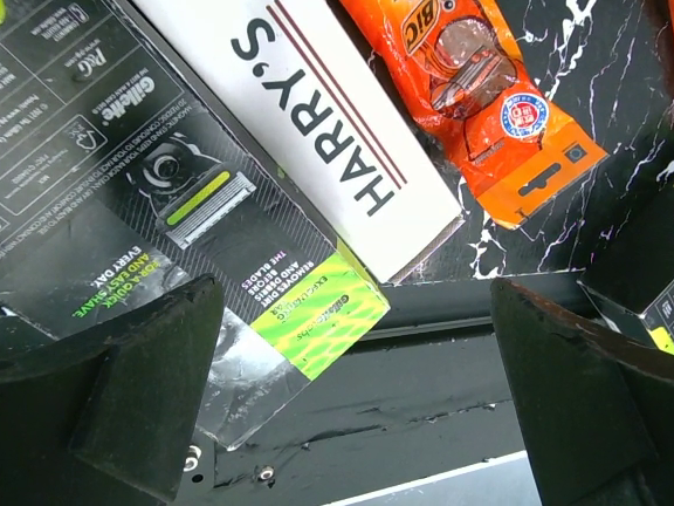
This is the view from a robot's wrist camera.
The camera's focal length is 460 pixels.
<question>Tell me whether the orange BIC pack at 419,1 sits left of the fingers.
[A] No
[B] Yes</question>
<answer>A</answer>
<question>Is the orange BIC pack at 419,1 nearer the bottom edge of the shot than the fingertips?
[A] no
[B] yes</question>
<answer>A</answer>
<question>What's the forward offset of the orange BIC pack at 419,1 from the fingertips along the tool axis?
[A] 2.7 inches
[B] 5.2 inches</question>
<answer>B</answer>
